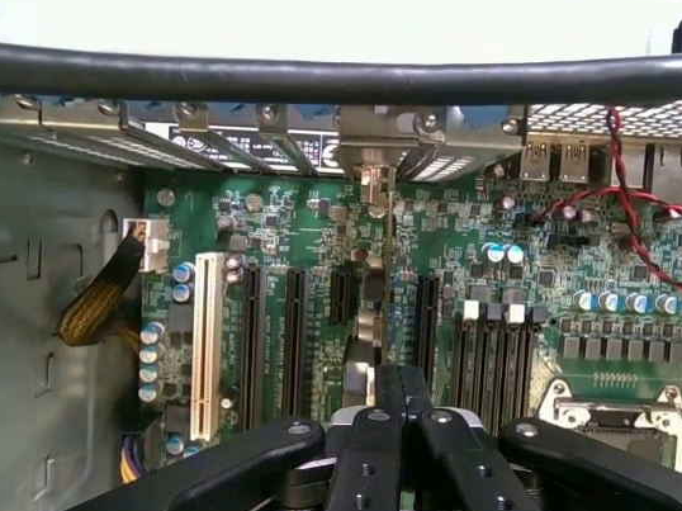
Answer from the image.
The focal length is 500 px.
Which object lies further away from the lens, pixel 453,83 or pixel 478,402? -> Pixel 478,402.
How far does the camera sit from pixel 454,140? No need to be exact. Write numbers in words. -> One hundred twenty-five millimetres.
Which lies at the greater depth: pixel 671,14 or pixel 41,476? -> Pixel 41,476.
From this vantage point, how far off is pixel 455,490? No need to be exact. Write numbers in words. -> Eighty millimetres.
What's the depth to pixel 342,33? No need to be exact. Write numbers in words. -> Eighty-three millimetres.
